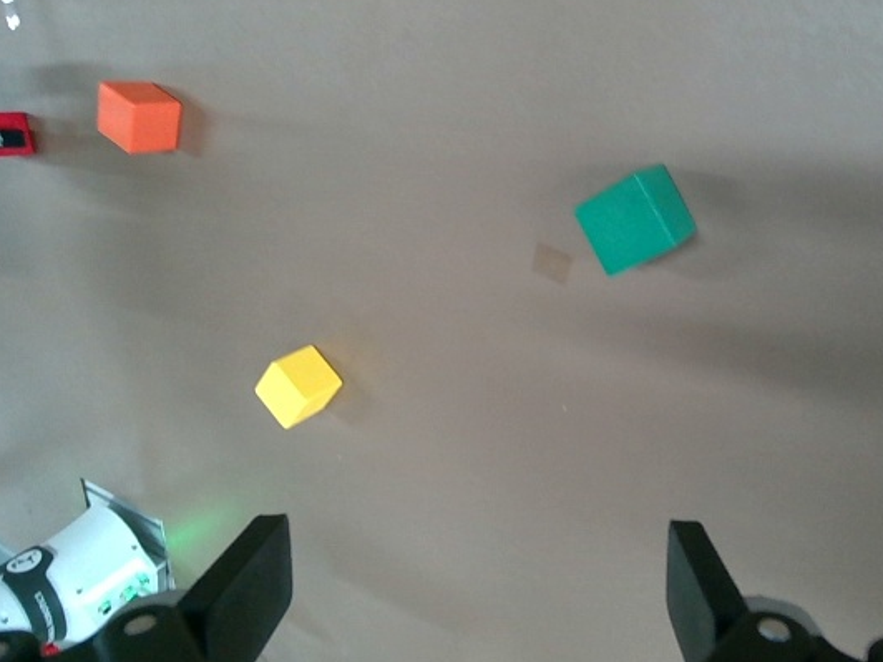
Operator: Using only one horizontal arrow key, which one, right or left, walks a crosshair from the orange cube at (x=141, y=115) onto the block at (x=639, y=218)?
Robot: right
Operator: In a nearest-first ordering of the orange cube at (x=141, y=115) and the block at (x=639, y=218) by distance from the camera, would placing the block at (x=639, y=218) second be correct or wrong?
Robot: wrong
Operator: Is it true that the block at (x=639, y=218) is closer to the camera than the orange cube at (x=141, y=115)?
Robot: yes
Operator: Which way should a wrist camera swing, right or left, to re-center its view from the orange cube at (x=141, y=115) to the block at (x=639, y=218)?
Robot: right
